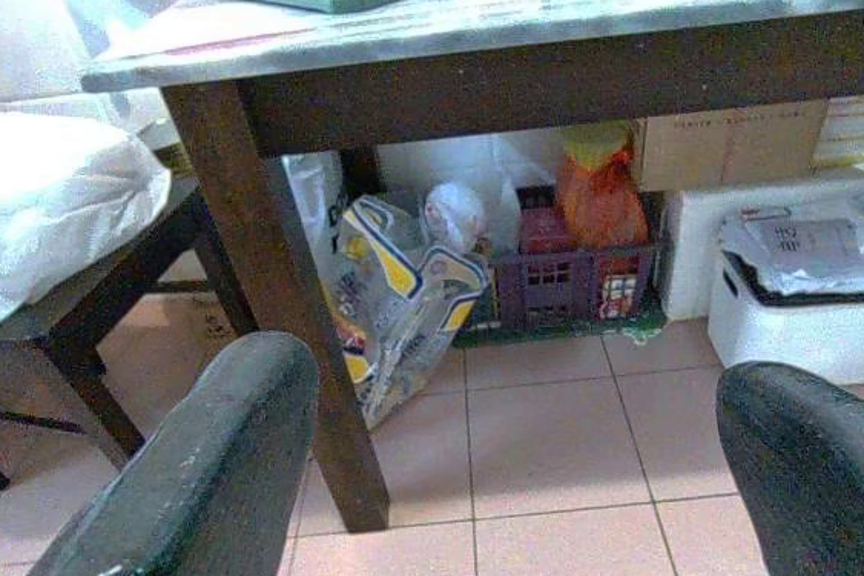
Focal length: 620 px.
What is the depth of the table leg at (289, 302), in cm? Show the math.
True size ≈ 7.2 cm
Edges: (255, 316), (321, 290)
Size in the image = √((321 - 255)² + (316 - 290)²) = 71 px
Distance from the camera = focal length · true size / size in the image = 620 · 7.2 / 71 = 62.9 cm
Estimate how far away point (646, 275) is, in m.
1.13
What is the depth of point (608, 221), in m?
1.08
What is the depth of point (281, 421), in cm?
8.3
